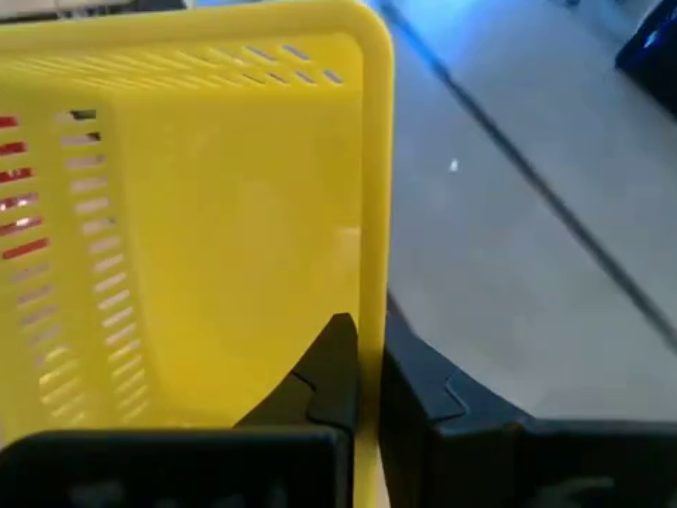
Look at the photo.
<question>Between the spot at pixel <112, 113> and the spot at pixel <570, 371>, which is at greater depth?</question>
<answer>The spot at pixel <570, 371> is further.</answer>
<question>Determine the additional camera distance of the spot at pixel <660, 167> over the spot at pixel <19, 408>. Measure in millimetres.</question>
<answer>That's about 1964mm.</answer>
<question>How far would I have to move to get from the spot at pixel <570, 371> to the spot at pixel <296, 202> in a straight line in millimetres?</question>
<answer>roughly 1572mm</answer>
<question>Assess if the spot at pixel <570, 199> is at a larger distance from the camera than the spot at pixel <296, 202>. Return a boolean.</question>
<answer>True</answer>
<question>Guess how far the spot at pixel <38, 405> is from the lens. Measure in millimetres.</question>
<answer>I'd say 137mm.</answer>
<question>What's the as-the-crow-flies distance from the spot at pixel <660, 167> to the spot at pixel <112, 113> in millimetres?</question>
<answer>Somewhere around 2481mm.</answer>
